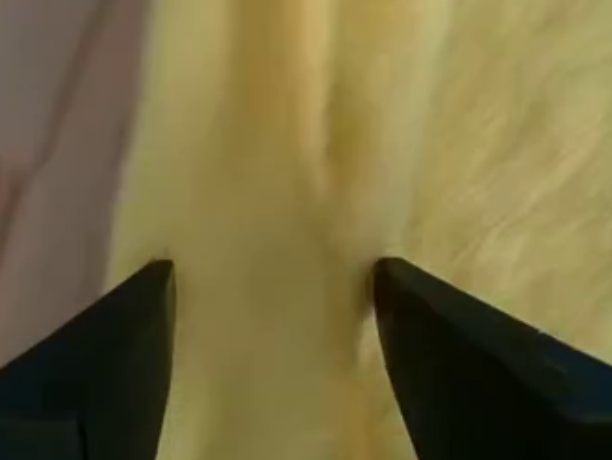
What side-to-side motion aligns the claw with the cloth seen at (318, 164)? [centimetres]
1.2 centimetres right
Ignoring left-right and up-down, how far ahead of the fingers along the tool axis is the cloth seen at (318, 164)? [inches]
1.6 inches
